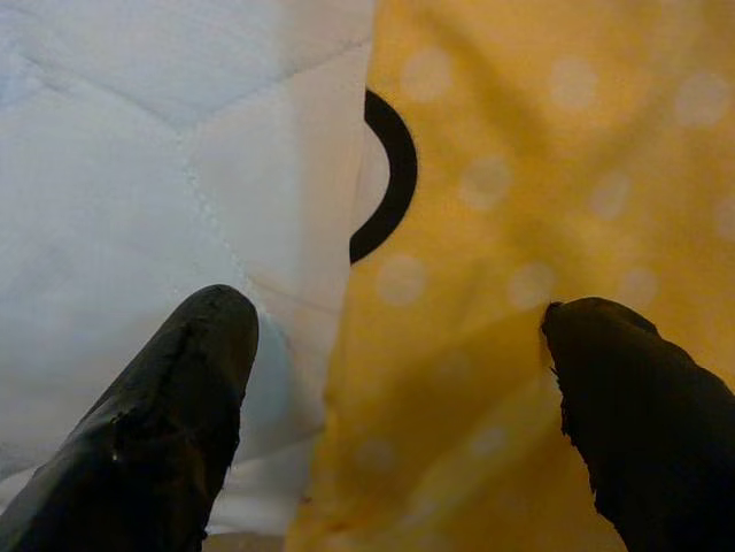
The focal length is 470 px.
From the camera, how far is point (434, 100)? 10.3 cm
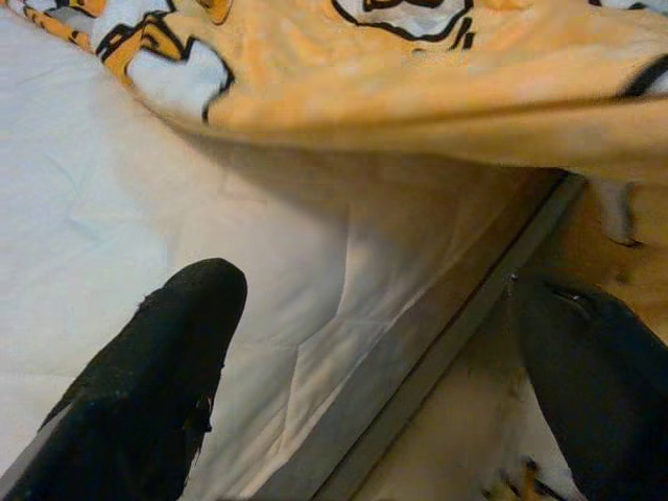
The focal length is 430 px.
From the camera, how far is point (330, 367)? 30.5 cm
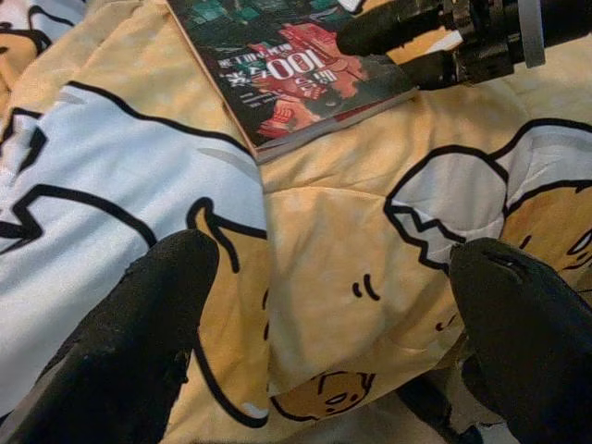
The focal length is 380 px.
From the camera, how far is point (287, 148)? 25.6 cm
